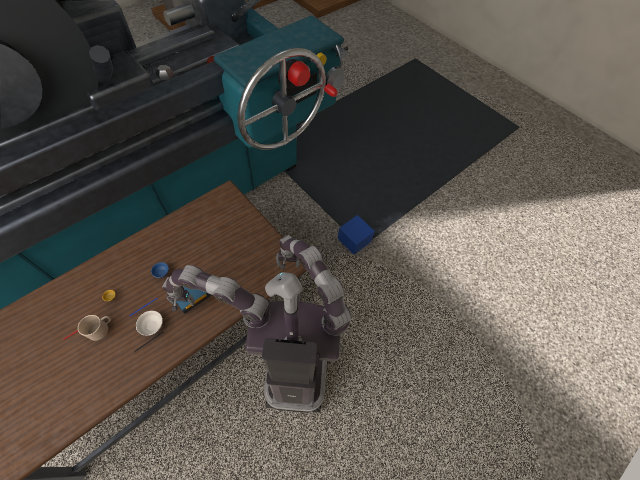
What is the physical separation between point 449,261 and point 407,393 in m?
1.214

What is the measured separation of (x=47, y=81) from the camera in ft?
6.830

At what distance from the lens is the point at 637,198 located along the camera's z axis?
379.6 centimetres

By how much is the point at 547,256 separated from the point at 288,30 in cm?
290.3

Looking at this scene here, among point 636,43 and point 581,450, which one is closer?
point 581,450

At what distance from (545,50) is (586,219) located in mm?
2095

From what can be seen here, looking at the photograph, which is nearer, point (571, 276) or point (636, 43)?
point (571, 276)

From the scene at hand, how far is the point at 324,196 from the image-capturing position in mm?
3596

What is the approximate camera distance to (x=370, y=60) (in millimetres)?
4782

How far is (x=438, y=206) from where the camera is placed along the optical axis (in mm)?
3622

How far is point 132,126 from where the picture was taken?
2200 mm

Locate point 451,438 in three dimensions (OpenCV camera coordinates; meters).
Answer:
(0.913, 1.378, 2.586)

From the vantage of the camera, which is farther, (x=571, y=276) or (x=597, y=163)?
(x=597, y=163)

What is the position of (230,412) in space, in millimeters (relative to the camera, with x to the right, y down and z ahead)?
(-626, 1206, 2604)

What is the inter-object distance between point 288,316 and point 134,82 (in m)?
1.941

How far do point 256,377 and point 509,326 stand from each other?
2050 millimetres

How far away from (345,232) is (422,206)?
0.914 meters

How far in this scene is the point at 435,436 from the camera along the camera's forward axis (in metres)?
2.587

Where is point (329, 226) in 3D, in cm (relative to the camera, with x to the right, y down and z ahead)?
(8.8, -12.5, 344.2)

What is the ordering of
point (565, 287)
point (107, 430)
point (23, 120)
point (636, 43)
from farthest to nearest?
point (636, 43) → point (565, 287) → point (107, 430) → point (23, 120)

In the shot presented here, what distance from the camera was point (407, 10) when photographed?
539.2cm

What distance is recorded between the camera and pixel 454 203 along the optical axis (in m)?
3.650

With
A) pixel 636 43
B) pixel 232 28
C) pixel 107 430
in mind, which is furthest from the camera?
pixel 636 43
